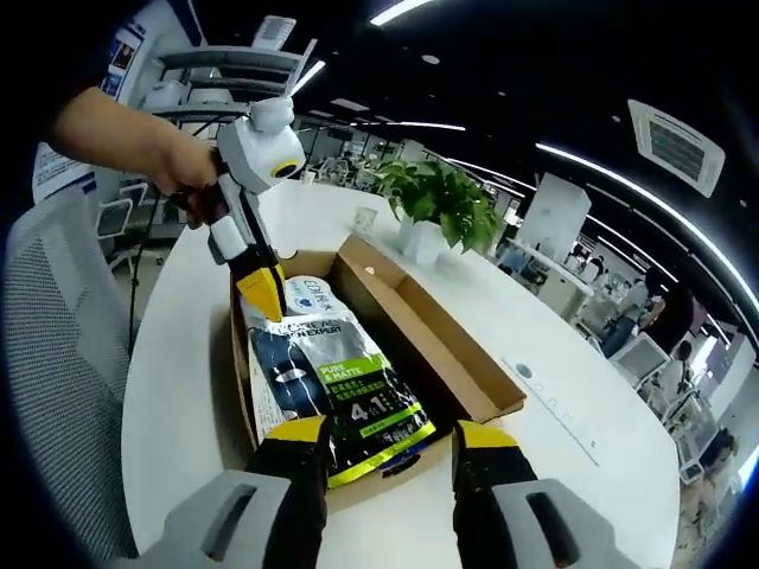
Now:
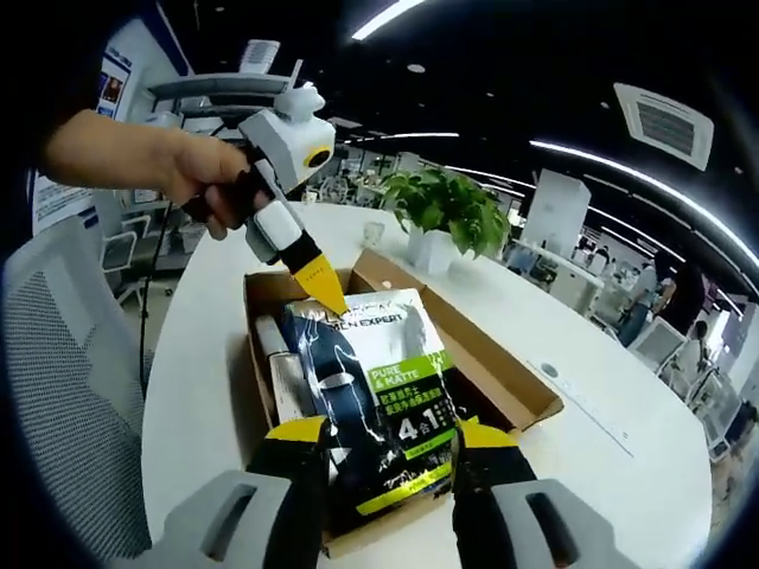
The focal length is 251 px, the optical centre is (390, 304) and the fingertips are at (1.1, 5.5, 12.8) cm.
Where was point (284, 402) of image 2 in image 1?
[257, 375]
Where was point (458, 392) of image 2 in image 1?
[419, 383]
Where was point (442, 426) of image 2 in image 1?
[390, 409]
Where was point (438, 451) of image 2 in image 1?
[390, 430]
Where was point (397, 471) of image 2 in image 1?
[355, 447]
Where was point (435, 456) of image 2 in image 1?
[389, 435]
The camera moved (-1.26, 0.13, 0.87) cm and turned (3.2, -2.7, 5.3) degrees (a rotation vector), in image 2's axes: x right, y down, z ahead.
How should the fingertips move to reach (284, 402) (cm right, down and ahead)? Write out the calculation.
Same point in image 1: (257, 375)
Lens distortion: too large to triangulate
Depth by eye ≈ 16.1 cm
Right of the camera ≈ -7.8 cm
Down from the camera ≈ 7.1 cm
From the fingertips = (right, down, depth) − fingertips = (-7.8, 7.1, 16.1) − (1.1, 5.5, 12.8) = (-8.9, 1.6, 3.3) cm
Between the fingers? no
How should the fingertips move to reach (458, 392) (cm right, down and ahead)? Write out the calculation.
Same point in image 1: (419, 383)
Lens distortion: too large to triangulate
Depth by eye ≈ 18.3 cm
Right of the camera ≈ 5.3 cm
Down from the camera ≈ 6.9 cm
From the fingertips = (right, down, depth) − fingertips = (5.3, 6.9, 18.3) − (1.1, 5.5, 12.8) = (4.2, 1.4, 5.5) cm
Between the fingers? no
